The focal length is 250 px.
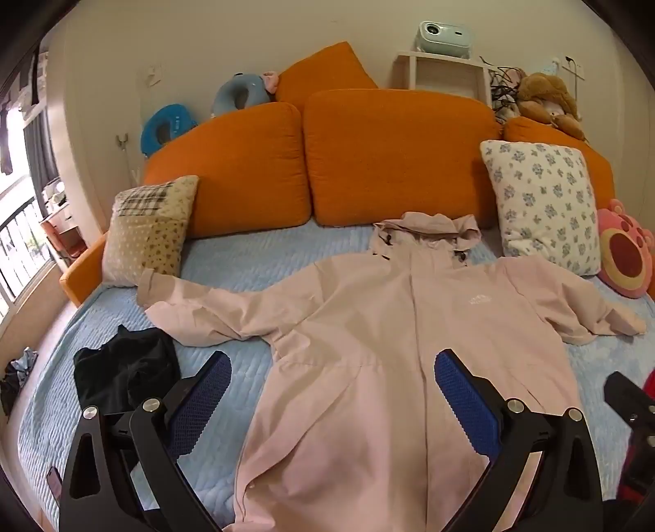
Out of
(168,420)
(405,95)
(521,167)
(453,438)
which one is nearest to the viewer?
(168,420)

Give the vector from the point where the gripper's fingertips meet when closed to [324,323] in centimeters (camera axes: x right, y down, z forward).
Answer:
(-0.9, 3.8, 30.8)

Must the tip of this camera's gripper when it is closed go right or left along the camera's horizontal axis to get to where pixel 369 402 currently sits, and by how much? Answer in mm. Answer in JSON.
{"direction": "right", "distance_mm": 56}

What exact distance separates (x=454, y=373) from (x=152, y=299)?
0.656m

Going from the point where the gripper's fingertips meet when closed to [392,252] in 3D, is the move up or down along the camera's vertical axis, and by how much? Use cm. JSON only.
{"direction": "up", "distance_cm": 10.6}

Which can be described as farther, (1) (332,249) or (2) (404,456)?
(1) (332,249)

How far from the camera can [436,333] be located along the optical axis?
1.337ft

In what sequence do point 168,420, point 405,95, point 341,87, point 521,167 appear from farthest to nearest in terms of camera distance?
point 341,87, point 405,95, point 521,167, point 168,420

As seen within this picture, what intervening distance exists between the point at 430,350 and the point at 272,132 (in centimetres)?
68.0

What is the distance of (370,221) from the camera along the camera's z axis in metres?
0.719

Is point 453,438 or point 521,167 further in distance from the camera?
point 521,167

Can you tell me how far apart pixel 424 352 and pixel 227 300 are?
401 millimetres

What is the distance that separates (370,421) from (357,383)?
0.066 meters

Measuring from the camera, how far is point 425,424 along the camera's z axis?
28.4 cm

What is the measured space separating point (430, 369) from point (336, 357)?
151 millimetres

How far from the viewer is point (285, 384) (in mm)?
360

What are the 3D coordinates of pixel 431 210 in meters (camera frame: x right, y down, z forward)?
(0.287, -0.202, 0.650)

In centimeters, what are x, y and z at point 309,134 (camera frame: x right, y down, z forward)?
(-5.6, -41.9, 62.4)

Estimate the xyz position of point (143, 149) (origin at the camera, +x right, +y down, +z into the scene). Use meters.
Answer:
(-0.880, -0.626, 0.823)

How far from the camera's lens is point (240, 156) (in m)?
0.645

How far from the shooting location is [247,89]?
70.1cm

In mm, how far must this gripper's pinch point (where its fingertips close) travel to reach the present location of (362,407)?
235

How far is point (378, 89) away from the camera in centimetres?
54.0

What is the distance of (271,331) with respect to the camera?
44.1cm

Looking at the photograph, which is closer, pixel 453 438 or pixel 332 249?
pixel 453 438

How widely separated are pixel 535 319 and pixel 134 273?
37.49 inches

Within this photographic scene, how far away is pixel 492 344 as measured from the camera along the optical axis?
35.7cm
